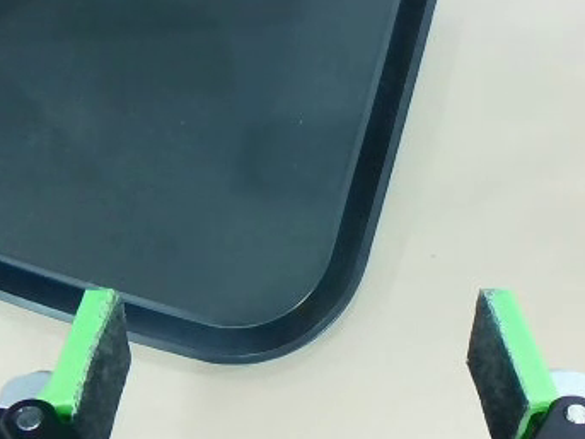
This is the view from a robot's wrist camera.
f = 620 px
Camera distance of the point at column 579, row 356? (in meters) Round it. Answer in JSON.

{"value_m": 0.31}

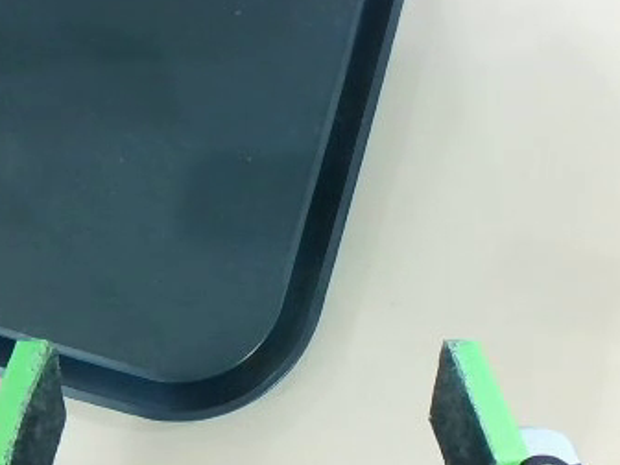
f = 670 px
Camera distance of the point at column 48, row 305? (in meters) Round it. Answer in JSON.

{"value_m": 0.26}

